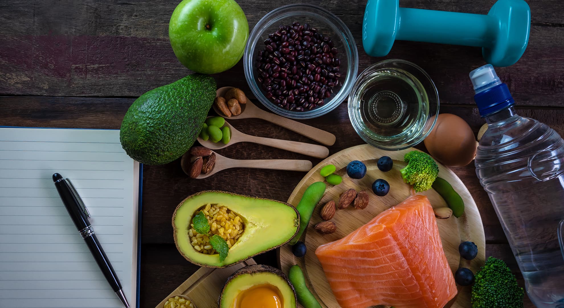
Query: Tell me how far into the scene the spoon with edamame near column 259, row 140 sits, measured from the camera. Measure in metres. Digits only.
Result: 0.376
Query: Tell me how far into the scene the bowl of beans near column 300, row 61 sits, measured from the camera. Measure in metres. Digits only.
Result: 0.364
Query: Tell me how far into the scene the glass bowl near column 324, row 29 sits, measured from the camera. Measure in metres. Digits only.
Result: 0.387
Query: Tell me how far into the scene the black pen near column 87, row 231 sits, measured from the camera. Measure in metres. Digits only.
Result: 0.354
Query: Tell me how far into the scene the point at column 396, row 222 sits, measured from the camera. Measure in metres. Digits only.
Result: 0.349
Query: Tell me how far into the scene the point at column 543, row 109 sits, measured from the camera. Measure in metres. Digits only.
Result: 0.400
